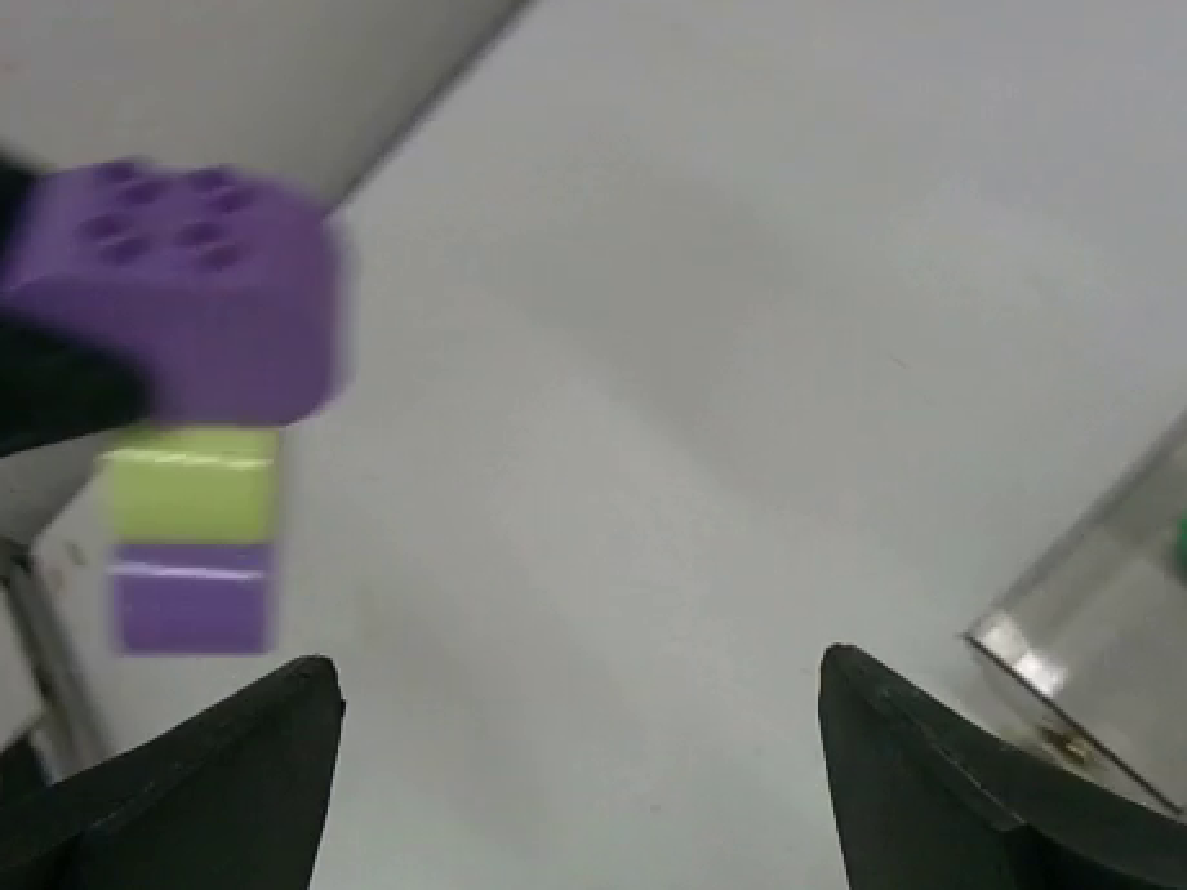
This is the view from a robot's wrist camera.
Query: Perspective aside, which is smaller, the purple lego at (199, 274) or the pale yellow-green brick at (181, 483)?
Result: The pale yellow-green brick
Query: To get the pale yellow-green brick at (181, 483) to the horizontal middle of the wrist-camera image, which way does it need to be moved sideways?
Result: Right
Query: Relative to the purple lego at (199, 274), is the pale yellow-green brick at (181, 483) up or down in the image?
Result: Down
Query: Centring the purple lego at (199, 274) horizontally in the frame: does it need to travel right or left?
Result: Right
